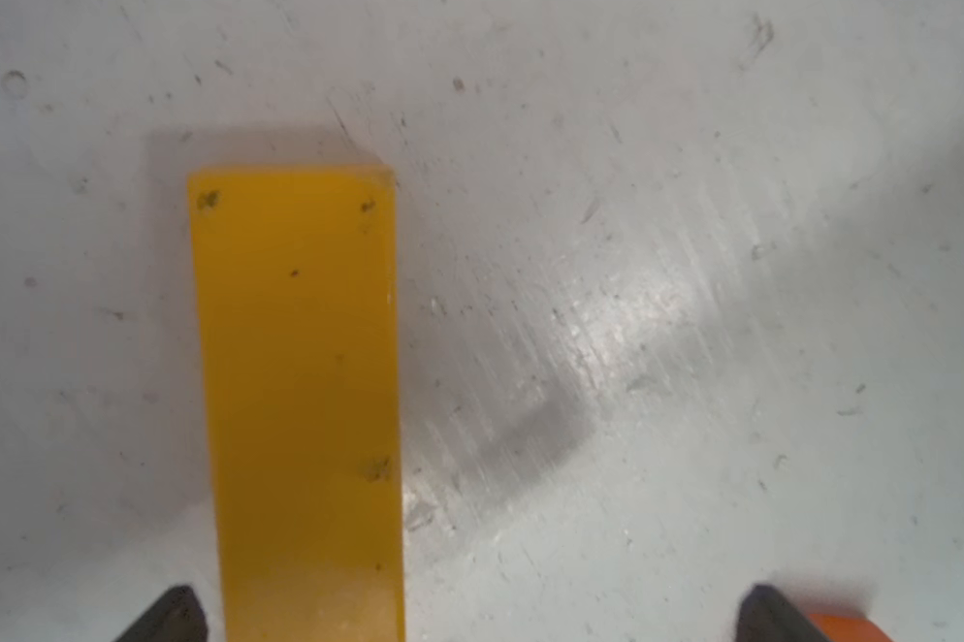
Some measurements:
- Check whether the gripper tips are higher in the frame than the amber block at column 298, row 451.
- No.
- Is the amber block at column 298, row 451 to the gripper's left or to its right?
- Hmm, left.
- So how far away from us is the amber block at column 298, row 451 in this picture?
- That's 4.0 in.
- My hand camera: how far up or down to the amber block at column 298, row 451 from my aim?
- About 0.5 in up.
